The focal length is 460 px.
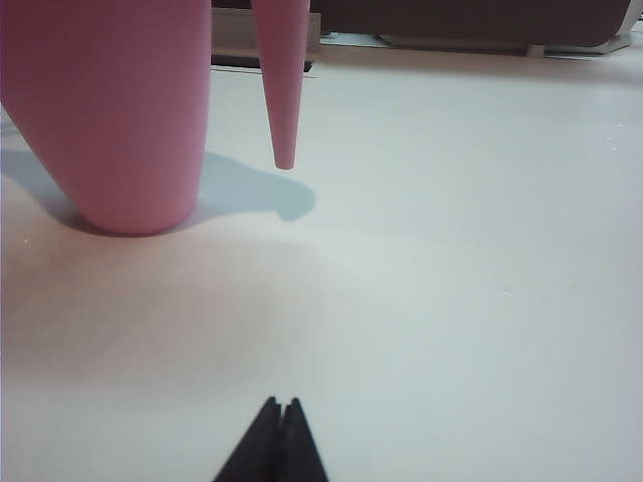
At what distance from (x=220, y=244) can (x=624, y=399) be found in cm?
25.8

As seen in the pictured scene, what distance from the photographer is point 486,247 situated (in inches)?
12.94

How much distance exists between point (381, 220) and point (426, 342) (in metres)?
0.120

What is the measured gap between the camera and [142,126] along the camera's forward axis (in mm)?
268

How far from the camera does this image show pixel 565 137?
476 mm

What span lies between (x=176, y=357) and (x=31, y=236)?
0.555ft

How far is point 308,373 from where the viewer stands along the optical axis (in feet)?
0.793

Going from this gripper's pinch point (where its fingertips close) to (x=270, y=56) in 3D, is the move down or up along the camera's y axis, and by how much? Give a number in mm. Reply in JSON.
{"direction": "up", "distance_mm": 143}

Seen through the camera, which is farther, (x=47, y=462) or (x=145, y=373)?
(x=145, y=373)

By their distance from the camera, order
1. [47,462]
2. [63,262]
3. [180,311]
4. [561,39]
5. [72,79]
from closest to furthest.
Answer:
[47,462]
[72,79]
[180,311]
[63,262]
[561,39]

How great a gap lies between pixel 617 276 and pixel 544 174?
0.136m

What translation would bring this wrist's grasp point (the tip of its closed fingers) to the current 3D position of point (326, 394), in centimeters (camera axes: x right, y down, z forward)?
(0.8, 4.1, 13.6)

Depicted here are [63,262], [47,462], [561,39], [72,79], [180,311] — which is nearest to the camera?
[47,462]

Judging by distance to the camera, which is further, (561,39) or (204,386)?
(561,39)

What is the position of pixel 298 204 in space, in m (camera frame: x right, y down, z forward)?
(-0.023, -0.029, 0.370)

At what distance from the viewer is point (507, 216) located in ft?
1.179

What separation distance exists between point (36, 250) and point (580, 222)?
399 millimetres

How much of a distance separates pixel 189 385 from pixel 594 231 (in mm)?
304

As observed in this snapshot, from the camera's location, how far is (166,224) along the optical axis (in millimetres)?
336

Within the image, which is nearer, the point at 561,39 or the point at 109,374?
the point at 109,374

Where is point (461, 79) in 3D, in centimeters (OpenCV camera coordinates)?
(17.9, -21.3, 61.2)

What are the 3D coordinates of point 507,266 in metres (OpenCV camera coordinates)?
(0.123, 0.018, 0.312)

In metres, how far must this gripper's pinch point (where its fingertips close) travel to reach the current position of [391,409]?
0.144

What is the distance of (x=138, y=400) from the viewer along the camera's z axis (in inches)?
8.97

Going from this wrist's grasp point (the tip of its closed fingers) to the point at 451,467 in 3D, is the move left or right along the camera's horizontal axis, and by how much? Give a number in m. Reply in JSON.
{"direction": "right", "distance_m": 0.064}

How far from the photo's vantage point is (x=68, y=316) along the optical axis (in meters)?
0.270

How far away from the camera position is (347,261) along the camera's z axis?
31.3cm
